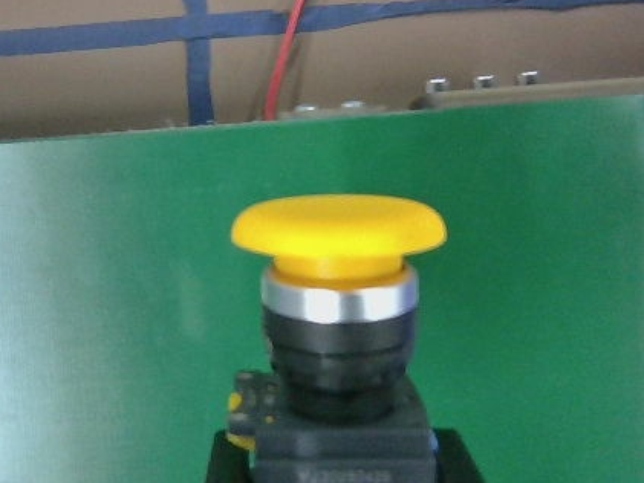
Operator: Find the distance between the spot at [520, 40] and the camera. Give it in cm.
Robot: 28.8
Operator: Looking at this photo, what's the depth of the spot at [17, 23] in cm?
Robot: 27.5
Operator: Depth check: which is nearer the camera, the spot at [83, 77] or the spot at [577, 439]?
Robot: spot at [577, 439]
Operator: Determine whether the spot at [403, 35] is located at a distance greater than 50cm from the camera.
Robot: nope
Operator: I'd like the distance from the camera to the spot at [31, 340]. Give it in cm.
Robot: 21.7
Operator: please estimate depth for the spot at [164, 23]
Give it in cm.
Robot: 27.9
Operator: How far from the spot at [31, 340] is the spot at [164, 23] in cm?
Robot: 13.6
